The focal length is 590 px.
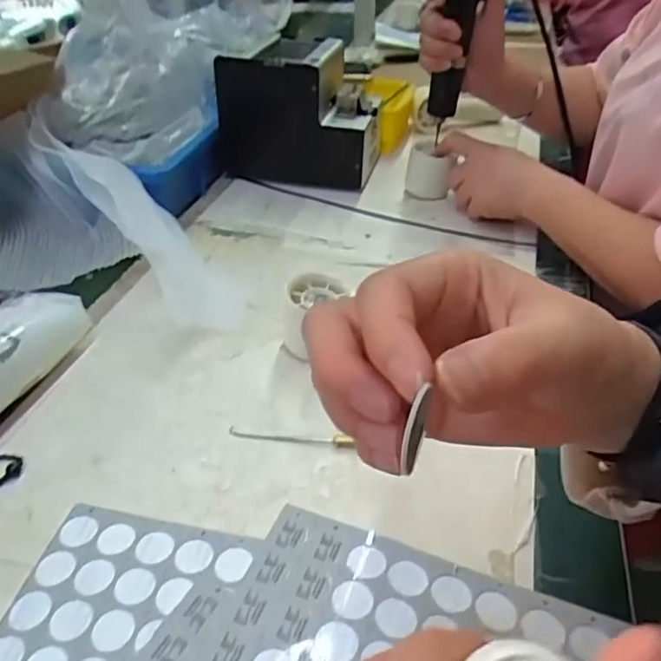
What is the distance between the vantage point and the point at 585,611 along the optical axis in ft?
1.059

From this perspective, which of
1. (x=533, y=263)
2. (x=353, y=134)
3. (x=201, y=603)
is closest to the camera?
(x=201, y=603)

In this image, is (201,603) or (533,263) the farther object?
(533,263)

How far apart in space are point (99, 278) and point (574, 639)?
19.12 inches

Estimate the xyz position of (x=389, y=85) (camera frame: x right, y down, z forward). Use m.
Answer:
(0.083, -0.346, 0.834)

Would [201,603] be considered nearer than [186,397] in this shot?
Yes

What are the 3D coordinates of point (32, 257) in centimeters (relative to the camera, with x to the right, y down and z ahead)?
(-31.7, -7.8, 62.9)

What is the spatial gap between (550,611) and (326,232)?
0.439m

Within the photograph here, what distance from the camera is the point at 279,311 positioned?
533mm

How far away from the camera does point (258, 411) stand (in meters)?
0.443

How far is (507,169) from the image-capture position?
2.051ft

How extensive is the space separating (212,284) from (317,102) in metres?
0.267

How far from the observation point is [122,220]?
0.521 metres

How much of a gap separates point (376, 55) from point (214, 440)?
3.533ft

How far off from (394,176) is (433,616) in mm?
524

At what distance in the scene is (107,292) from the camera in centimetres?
56.4

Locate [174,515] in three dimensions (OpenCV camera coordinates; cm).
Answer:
(-9.8, 11.6, 37.1)

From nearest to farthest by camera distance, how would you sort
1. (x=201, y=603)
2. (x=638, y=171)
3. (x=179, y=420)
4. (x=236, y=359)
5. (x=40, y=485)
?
(x=201, y=603) < (x=40, y=485) < (x=179, y=420) < (x=236, y=359) < (x=638, y=171)

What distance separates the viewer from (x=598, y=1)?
1.592 metres

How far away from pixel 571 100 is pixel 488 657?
0.822 metres

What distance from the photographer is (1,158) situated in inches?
25.34

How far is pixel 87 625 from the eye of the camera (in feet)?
1.037
